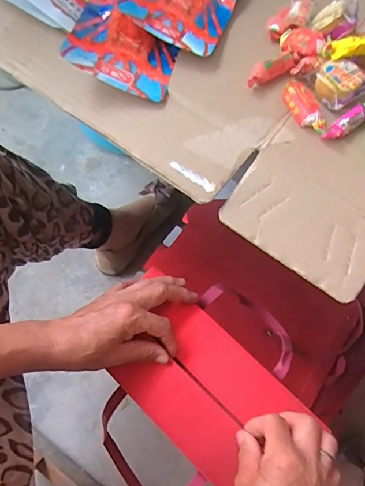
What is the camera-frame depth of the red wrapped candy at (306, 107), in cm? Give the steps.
Edges: (290, 81), (321, 134)
True span across the view ≈ 5.7 cm
Span in pixels = sqrt((321 - 290)^2 + (134 - 81)^2) = 61 px
Focal length ≈ 390 px
Distance = focal length * true span / span in pixels = 390 * 5.7 / 61 = 36.4 cm
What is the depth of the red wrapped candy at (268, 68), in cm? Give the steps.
Edges: (247, 80), (295, 62)
True span across the view ≈ 4.9 cm
Span in pixels = sqrt((295 - 247)^2 + (80 - 62)^2) = 51 px
Distance = focal length * true span / span in pixels = 390 * 4.9 / 51 = 37.5 cm
